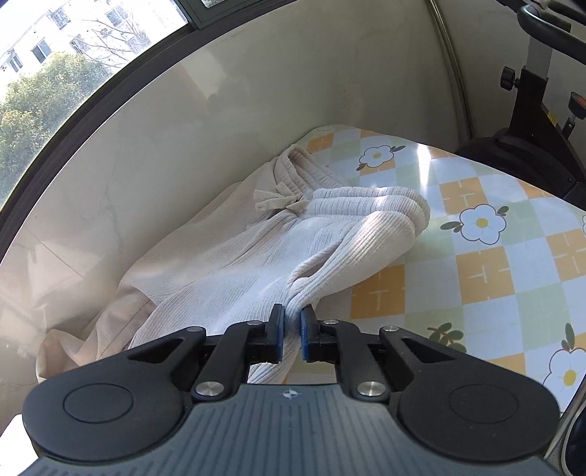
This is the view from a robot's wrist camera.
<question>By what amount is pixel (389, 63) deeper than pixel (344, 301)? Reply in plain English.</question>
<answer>The camera's distance to pixel (389, 63) is greater than its distance to pixel (344, 301) by 306 millimetres.</answer>
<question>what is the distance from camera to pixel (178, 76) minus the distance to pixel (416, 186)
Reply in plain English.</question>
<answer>Relative to the camera, pixel (178, 76) is deeper than pixel (416, 186) by 56 millimetres.</answer>
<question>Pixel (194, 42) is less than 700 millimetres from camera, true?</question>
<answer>yes</answer>
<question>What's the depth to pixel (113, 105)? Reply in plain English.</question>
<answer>Seen from the camera, pixel (113, 105) lies at a depth of 392 millimetres.</answer>
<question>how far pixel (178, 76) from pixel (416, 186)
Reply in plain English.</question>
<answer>The vector from pixel (178, 76) to pixel (416, 186) has a length of 400 millimetres.</answer>
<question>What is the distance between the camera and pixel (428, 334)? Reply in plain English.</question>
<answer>Measured from the camera, pixel (428, 334) is 199 millimetres away.</answer>
